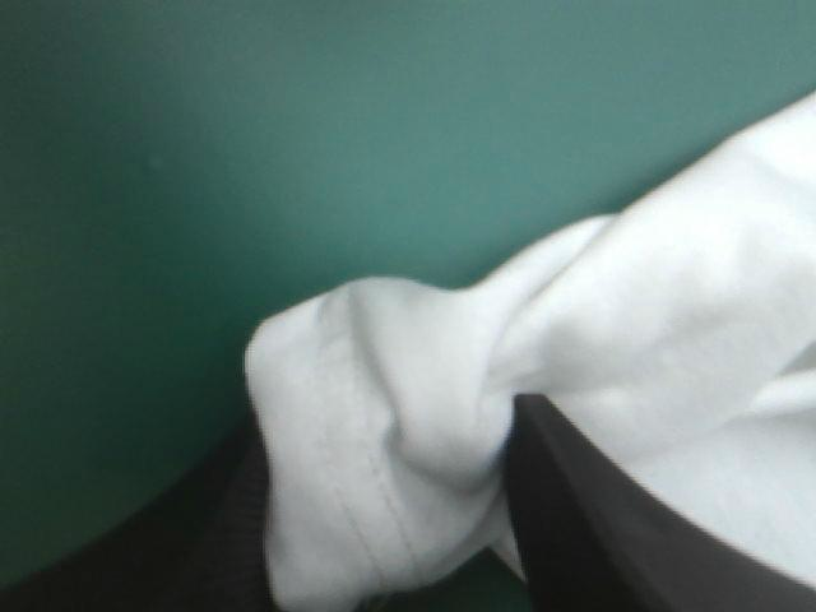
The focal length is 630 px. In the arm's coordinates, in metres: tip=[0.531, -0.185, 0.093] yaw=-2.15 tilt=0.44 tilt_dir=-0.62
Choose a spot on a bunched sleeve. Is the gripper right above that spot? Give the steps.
Bunched sleeve: pixel (397, 432)
Spot straight below the gripper: (411, 440)
Error right in the picture ≈ -0.003 m
Error up in the picture ≈ 0.004 m
Picture right, in the arm's axes = (cos(yaw), sin(yaw)) = (cos(-2.15), sin(-2.15)) = (-0.547, -0.837)
Picture up, in the arm's axes = (-sin(yaw), cos(yaw)) = (0.837, -0.547)
Move = error right × picture right + error up × picture up = -0.003 × (-0.547, -0.837) + 0.004 × (0.837, -0.547) = (0.005, 0.000) m
New position = tip + move = (0.531, -0.185) + (0.005, 0.000) = (0.536, -0.185) m
Length of the move = √(0.005² + 0.000²) = 0.005 m
Lined up (within 0.02 m)? 0.005 < 0.02, so yes
